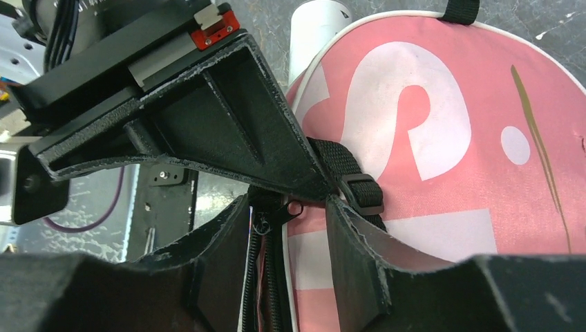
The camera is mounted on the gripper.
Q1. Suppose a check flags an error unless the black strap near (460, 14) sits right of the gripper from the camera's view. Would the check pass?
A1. Yes

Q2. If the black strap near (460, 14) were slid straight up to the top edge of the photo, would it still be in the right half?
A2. Yes

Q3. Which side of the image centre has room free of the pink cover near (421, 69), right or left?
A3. Left

